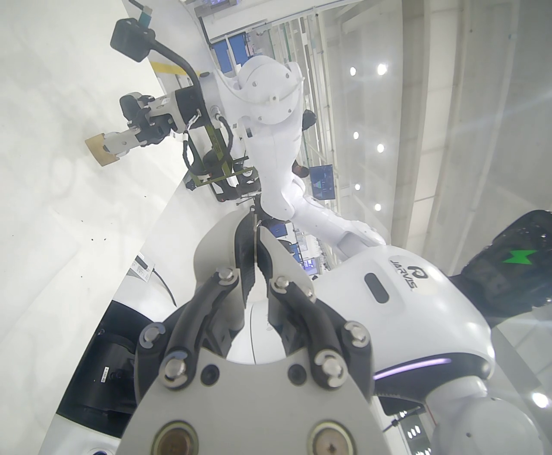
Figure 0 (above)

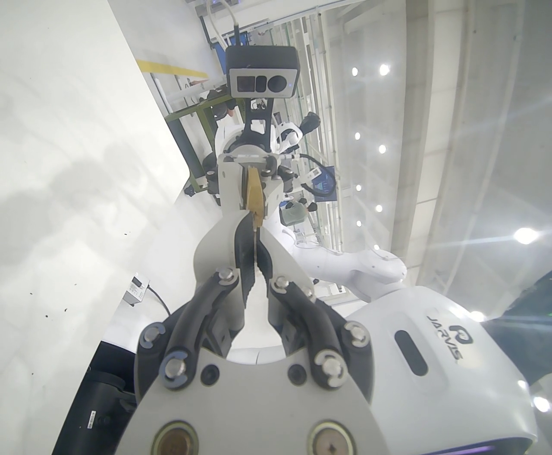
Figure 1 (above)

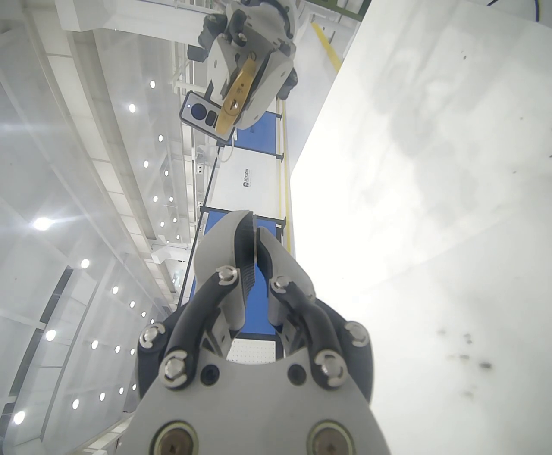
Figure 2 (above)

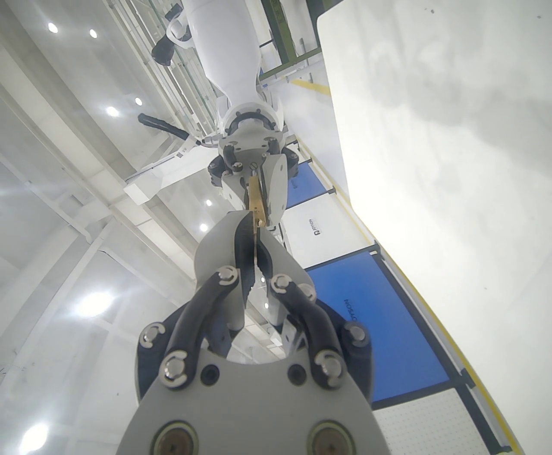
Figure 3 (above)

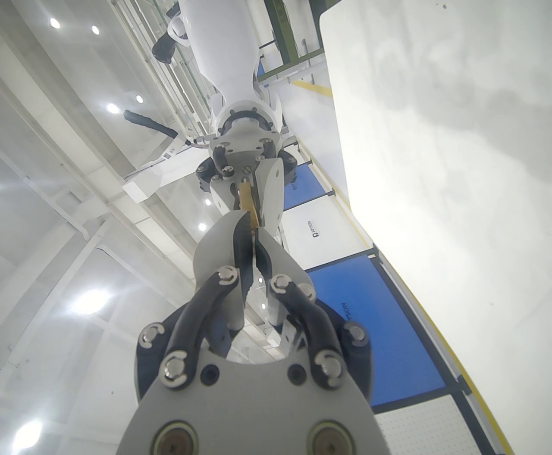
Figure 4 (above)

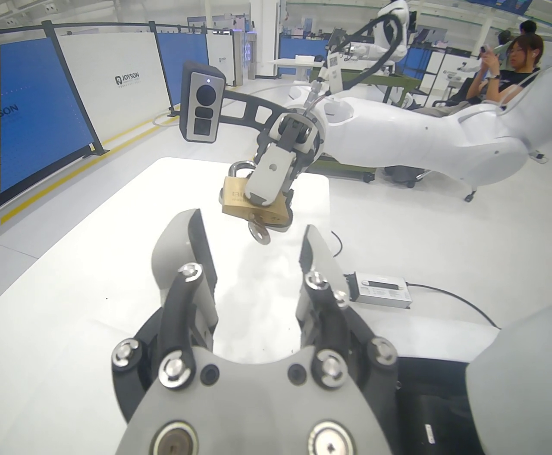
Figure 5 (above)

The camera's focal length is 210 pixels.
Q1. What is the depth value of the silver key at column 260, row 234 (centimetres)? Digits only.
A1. 13.3

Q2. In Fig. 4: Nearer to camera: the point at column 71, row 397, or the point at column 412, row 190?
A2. point at column 412, row 190

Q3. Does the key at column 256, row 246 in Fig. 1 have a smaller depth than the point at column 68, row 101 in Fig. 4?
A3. Yes

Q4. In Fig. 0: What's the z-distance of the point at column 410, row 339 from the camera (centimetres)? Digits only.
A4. 31.4

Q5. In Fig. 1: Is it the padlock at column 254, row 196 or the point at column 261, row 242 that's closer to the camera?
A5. point at column 261, row 242

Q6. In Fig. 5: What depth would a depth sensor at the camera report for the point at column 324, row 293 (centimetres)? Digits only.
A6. 8.6

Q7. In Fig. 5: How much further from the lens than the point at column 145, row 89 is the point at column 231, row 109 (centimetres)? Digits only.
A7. 84.6

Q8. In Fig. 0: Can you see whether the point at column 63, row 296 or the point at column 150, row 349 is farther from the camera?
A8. point at column 63, row 296

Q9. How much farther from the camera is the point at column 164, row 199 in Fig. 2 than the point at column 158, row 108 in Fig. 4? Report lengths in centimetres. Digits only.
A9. 150.5

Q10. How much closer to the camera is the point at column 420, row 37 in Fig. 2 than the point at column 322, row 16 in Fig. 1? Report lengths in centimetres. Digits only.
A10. 357.0

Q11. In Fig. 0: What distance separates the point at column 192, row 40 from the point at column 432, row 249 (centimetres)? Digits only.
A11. 638.3

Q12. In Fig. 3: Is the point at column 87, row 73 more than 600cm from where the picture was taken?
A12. No

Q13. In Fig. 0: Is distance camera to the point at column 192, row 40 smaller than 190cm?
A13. No

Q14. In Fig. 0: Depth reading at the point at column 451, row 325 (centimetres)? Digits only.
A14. 30.5

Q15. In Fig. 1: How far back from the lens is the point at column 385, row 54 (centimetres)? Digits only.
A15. 340.2

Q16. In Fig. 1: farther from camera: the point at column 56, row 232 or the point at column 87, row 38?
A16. point at column 87, row 38

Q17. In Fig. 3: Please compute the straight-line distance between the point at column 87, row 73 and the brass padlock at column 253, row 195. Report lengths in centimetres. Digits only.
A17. 502.0

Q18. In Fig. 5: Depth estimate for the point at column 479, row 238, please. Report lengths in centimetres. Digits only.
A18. 133.7

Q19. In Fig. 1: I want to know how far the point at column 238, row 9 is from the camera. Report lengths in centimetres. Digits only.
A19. 377.0

